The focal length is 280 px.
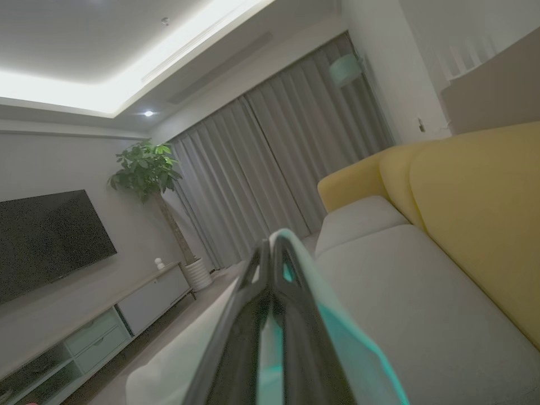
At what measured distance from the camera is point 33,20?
2070 mm

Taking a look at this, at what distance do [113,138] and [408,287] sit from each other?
3.845 metres

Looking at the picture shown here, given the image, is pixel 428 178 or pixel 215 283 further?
pixel 215 283

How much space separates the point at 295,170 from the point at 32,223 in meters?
2.819

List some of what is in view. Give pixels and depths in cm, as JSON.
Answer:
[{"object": "plant", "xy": [144, 168], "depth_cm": 334.6}, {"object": "wall TV", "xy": [16, 242], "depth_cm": 206.5}]

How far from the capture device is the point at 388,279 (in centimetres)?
90.1

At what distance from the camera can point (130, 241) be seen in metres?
3.123

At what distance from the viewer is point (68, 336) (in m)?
1.840

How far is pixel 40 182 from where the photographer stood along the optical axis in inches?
99.71

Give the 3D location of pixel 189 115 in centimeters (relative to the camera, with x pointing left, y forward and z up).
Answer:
(111.6, 395.9, 120.6)

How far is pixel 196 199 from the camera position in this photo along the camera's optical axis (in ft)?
13.527

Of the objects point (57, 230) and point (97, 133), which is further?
point (97, 133)

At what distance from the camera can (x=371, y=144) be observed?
349.4 cm

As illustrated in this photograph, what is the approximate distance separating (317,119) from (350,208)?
5.386 ft

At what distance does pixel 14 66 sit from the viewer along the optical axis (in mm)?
2369

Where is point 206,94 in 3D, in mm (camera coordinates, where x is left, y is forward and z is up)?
(860, 3854, 1448)

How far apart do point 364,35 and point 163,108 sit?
103.43 inches
